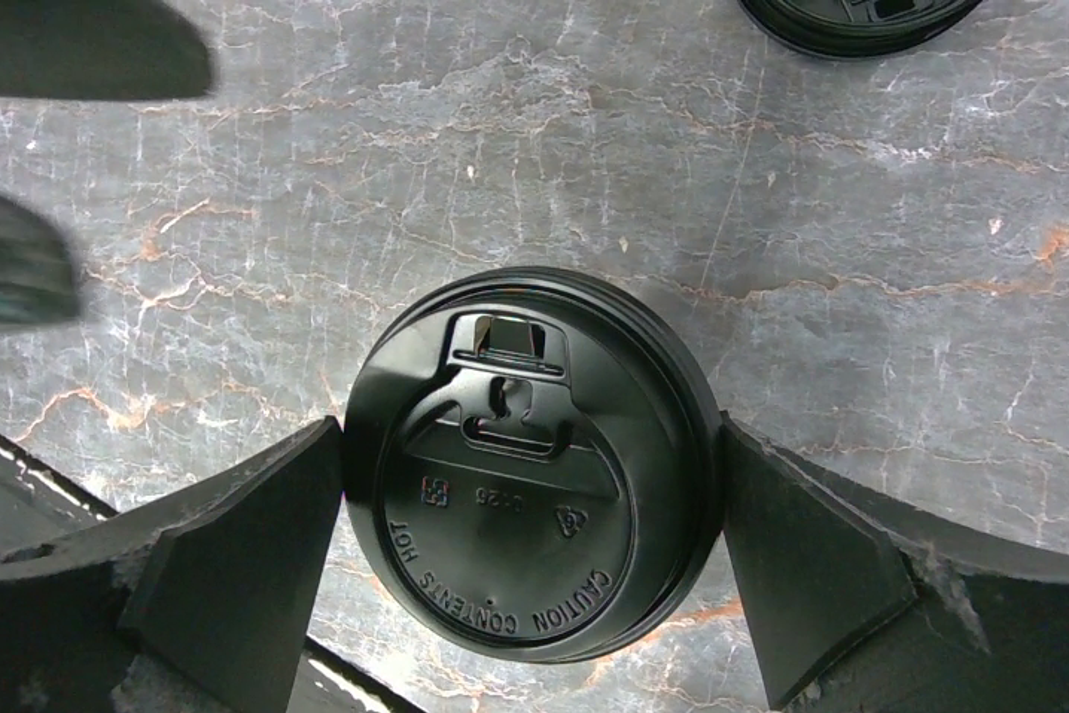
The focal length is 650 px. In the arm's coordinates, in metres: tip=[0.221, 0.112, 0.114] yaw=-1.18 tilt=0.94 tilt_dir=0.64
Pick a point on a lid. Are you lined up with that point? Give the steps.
Lid: at (533, 484)
Spot straight below the gripper: (526, 431)
Offset right in the image ≈ 0.006 m
Offset up in the image ≈ -0.009 m
Image right, in the arm's axes = (cos(yaw), sin(yaw)) = (cos(-1.18), sin(-1.18)) = (0.381, -0.925)
Image up, in the arm's axes = (-sin(yaw), cos(yaw)) = (0.925, 0.381)
Move = offset right × image right + offset up × image up = 0.006 × (0.381, -0.925) + (-0.009) × (0.925, 0.381) = (-0.006, -0.009) m
New position = tip + move = (0.221, 0.112) + (-0.006, -0.009) = (0.215, 0.103) m
Distance to move = √((-0.006)² + (-0.009)²) = 0.011 m
Lined up (within 0.02 m)? 0.011 < 0.02, so yes
